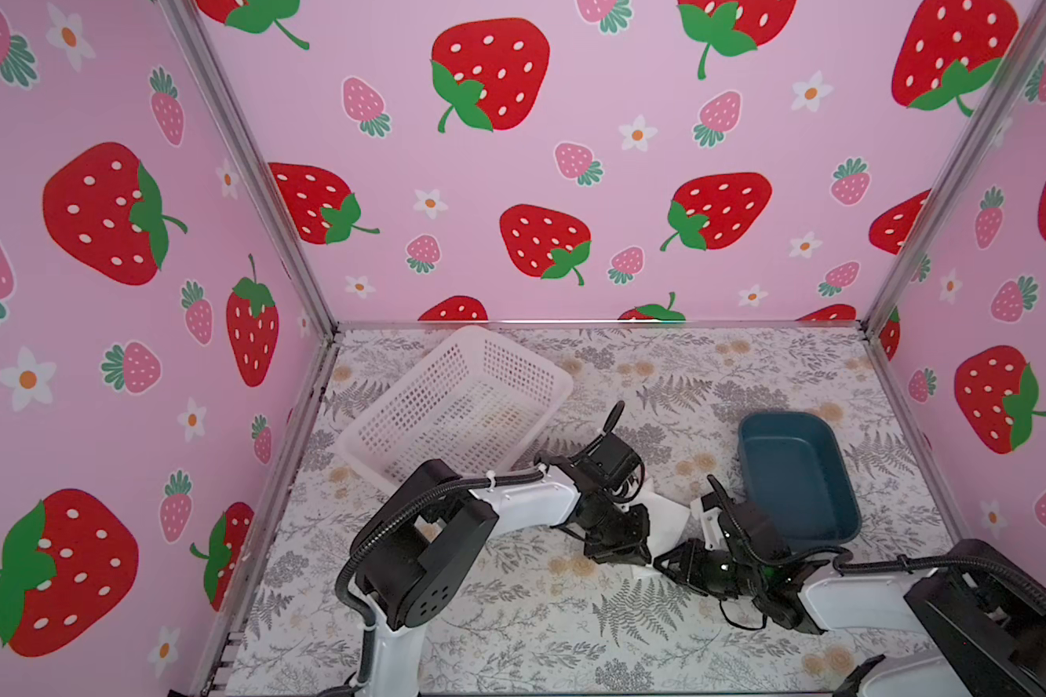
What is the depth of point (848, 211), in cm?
107.5
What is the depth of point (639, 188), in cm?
103.5
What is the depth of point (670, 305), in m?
1.249
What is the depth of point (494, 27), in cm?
82.5
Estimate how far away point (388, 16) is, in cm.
81.9
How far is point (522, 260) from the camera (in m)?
1.162
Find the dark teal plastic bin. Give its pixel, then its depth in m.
(794, 466), 1.010 m
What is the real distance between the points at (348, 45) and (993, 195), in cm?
104.1
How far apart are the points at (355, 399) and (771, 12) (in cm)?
95.7
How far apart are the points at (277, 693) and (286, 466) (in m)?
0.405
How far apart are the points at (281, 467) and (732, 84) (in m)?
1.029
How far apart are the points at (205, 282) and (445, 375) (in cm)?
40.6
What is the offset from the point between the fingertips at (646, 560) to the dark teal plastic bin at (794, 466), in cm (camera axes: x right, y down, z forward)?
27.6, -12.8, 11.6
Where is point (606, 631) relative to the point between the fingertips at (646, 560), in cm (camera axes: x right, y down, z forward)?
-6.7, 9.0, -5.0
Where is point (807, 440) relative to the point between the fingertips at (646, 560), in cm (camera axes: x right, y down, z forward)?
30.6, -17.2, 13.6
